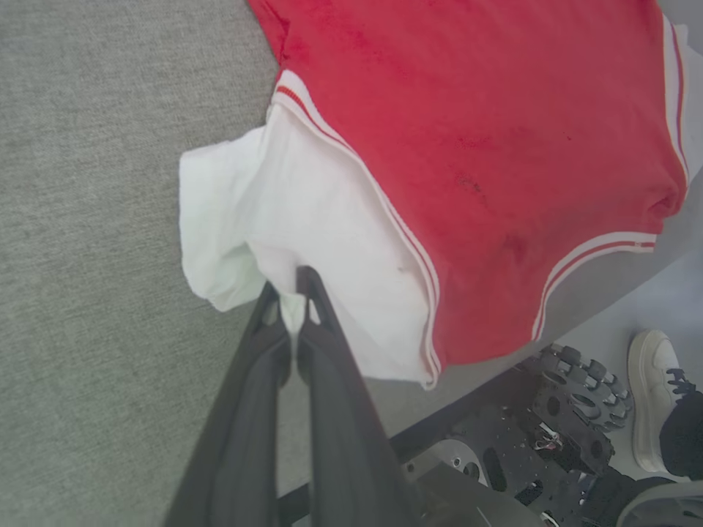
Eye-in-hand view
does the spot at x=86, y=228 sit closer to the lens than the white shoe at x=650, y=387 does yes
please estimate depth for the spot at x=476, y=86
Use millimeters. about 205 mm
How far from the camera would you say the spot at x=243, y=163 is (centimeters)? about 14.5 cm
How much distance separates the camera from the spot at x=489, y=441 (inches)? about 19.3 in
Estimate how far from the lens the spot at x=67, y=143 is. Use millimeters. about 122 mm
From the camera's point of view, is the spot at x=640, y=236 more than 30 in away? no
